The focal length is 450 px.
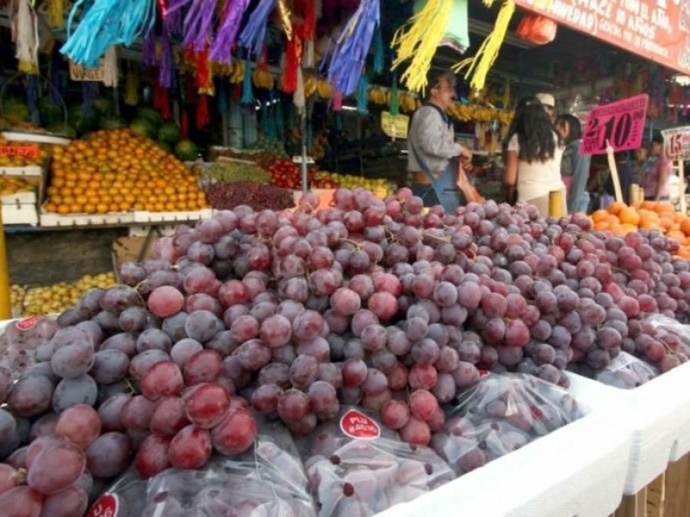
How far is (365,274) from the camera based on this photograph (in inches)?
37.3

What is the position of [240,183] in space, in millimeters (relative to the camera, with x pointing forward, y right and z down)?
(3953, -915, -652)

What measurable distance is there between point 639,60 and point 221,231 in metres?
6.70

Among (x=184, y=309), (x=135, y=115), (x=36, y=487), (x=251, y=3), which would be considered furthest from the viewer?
(x=135, y=115)

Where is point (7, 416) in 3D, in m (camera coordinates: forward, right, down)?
(0.59, -0.44, 0.21)

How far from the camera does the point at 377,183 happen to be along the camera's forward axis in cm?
516

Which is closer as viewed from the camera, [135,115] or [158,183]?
[158,183]

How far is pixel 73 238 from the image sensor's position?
3770 mm

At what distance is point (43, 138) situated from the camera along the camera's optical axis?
11.9 feet

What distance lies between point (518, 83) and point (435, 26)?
4.39 meters

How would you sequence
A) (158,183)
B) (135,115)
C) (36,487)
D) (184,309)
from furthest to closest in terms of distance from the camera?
1. (135,115)
2. (158,183)
3. (184,309)
4. (36,487)

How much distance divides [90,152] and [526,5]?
342 cm

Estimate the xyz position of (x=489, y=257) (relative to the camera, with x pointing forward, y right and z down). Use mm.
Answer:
(1271, 406, -4)

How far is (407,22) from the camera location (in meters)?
2.84

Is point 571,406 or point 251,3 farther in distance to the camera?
point 251,3

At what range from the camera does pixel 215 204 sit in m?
3.85

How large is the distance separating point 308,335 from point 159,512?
32 cm

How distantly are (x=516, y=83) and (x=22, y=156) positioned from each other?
5899mm

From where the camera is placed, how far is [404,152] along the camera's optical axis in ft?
20.1

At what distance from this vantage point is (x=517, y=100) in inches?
261

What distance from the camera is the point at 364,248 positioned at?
986 mm

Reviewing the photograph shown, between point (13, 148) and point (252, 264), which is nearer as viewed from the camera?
point (252, 264)

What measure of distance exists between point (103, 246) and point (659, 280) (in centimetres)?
395
